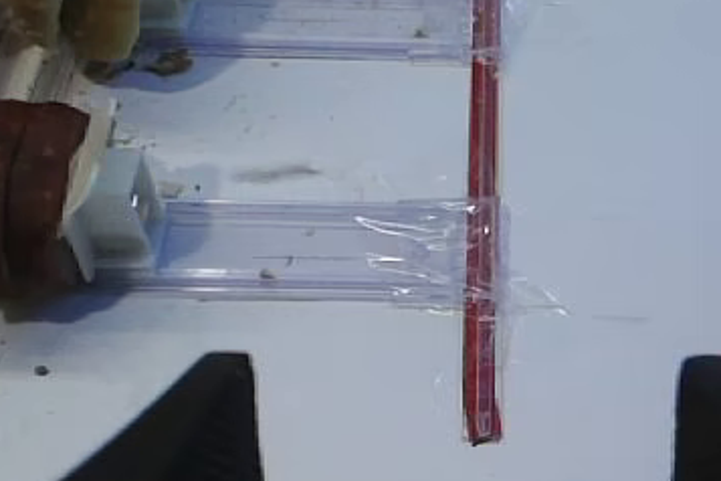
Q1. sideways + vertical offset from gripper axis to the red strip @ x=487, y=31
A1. Right by 10mm and down by 26mm.

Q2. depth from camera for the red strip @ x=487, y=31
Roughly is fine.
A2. 403mm.

